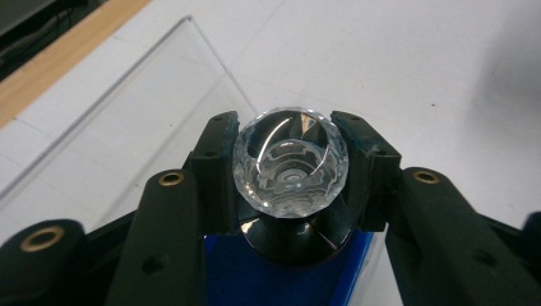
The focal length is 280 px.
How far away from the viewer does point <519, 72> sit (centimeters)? 20.4 cm
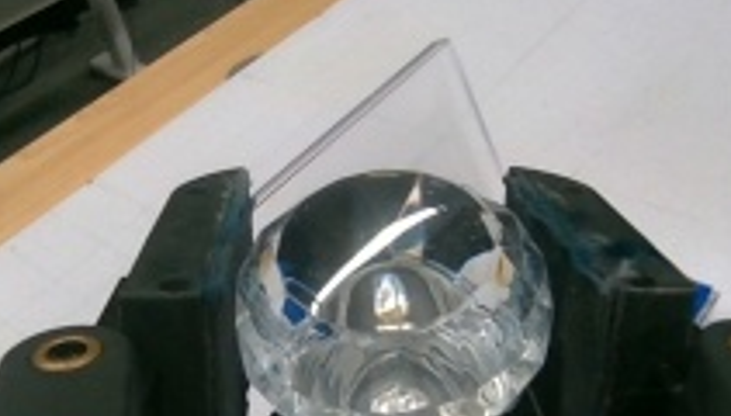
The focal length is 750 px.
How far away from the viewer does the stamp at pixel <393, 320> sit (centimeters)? 8.6 cm
